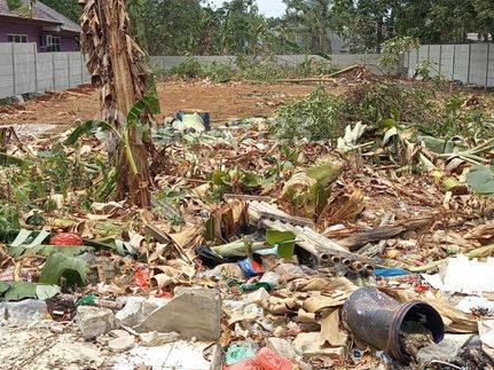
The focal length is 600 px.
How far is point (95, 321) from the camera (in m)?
3.324
